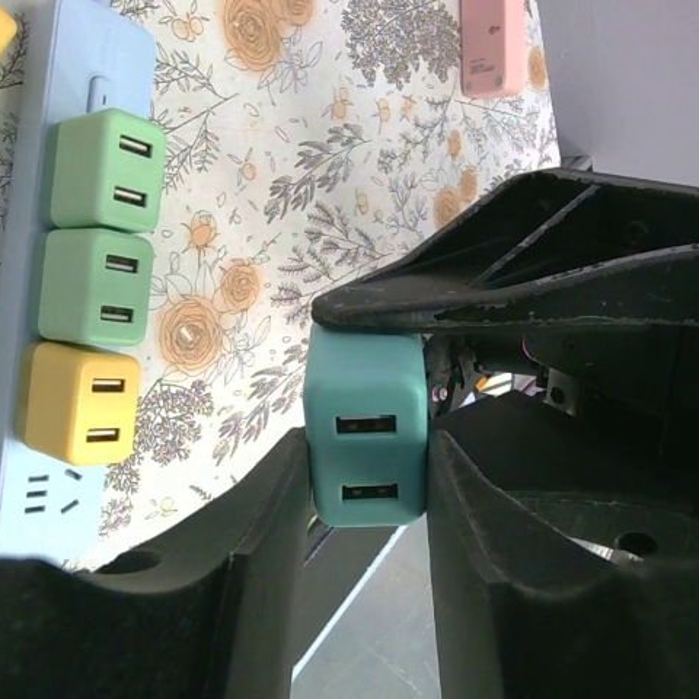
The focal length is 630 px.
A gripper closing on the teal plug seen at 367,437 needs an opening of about 2.5 cm.
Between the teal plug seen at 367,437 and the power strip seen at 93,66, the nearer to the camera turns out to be the teal plug.
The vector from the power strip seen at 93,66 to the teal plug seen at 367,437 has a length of 21.3 cm.
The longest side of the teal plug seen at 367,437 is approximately 4.2 cm.
